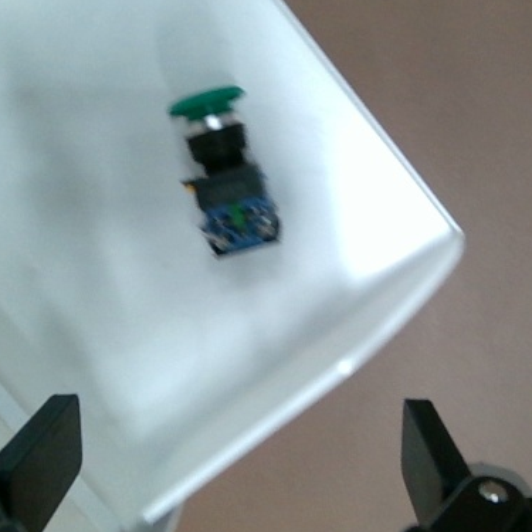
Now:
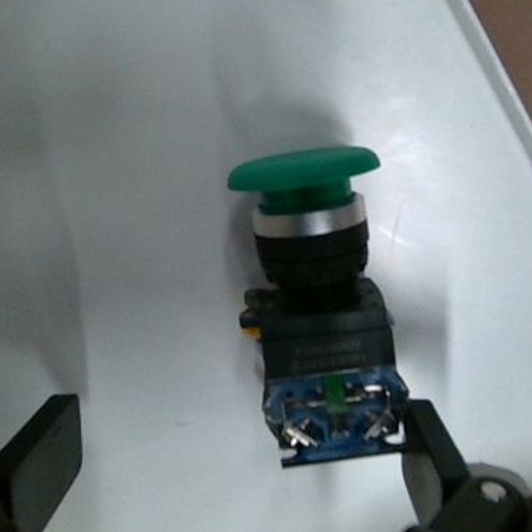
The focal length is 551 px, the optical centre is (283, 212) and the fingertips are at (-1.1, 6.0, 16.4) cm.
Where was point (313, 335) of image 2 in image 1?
[220, 183]
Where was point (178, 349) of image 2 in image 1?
[158, 220]
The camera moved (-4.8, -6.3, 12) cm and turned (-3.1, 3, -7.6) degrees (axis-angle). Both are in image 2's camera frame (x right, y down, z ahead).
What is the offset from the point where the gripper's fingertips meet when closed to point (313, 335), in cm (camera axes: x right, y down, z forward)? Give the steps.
Same point in image 1: (220, 183)
Lens distortion: small
With the camera's turn undone = (220, 183) rotated by (3.1, -3, 7.6) degrees = (197, 143)
Disparity in y = 143 - 335 = -192 px
Pixels from centre = 143 - 212 = -69 px
Depth = (focal length * move down - pixels from centre * move ahead) / disparity = (551 * (-6.3) - (-69) * 12) / (-192) = (-3471.3 - (-828)) / (-192) = -2643.3 / (-192) = 13.8 cm
Right of the camera = (x - centre x) * depth / focal length = (313 - 283) * 13.8 / 551 = 0.8 cm
Down from the camera = (y - centre y) * depth / focal length = (335 - 212) * 13.8 / 551 = 3.1 cm
From the fingertips = (right, down, depth) - fingertips = (0.8, 3.1, 13.8) - (-1.1, 6.0, 16.4) = (1.9, -2.9, -2.6) cm
Would closing now pinch that exact spot? no
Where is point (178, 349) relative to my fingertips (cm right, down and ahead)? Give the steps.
Same point in image 1: (158, 220)
Lens distortion: small
With the camera's turn undone = (158, 220) rotated by (3.1, -3, 7.6) degrees = (129, 171)
Disparity in y = 171 - 349 = -178 px
Pixels from centre = 171 - 212 = -41 px
Depth = (focal length * move down - pixels from centre * move ahead) / disparity = (551 * (-6.3) - (-41) * 12) / (-178) = (-3471.3 - (-492)) / (-178) = -2979.3 / (-178) = 16.7 cm
Right of the camera = (x - centre x) * depth / focal length = (178 - 283) * 16.7 / 551 = -3.2 cm
Down from the camera = (y - centre y) * depth / focal length = (349 - 212) * 16.7 / 551 = 4.2 cm
From the fingertips = (right, down, depth) - fingertips = (-3.2, 4.2, 16.7) - (-1.1, 6.0, 16.4) = (-2.1, -1.8, 0.3) cm
Would closing now pinch that exact spot? maybe
